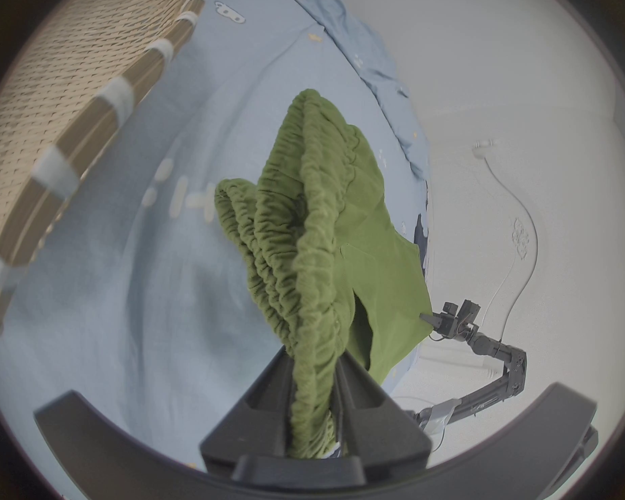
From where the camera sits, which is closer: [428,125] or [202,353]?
[202,353]

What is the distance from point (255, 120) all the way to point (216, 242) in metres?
0.116

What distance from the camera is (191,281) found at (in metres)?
0.100

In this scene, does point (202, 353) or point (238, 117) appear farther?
point (238, 117)

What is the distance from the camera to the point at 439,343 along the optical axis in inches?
28.63

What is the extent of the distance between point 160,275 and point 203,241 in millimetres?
35

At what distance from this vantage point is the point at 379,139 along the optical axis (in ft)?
1.258

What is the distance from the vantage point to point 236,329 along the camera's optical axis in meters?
0.122

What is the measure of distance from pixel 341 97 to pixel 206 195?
309 millimetres

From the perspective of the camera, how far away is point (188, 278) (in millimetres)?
98

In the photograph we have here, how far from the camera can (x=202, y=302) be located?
4.12 inches

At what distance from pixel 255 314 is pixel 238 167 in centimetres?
12.0

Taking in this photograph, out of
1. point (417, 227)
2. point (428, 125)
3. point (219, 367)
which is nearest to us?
point (219, 367)

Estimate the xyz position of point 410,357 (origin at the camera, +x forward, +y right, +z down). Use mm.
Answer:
(674, 463, 503)

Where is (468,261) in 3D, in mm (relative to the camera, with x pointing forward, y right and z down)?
(745, 837, 58)

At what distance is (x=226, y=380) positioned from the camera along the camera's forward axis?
0.111 meters

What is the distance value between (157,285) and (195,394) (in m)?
0.086

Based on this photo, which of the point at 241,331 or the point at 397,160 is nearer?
the point at 241,331

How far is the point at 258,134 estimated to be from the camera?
13.7cm

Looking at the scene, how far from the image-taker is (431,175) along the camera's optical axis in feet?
3.271

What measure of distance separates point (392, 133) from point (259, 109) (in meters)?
0.563

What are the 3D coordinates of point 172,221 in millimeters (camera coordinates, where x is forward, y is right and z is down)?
(91, -88, -18)

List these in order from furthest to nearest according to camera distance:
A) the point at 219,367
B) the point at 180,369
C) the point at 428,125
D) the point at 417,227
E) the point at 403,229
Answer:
the point at 428,125
the point at 417,227
the point at 403,229
the point at 219,367
the point at 180,369
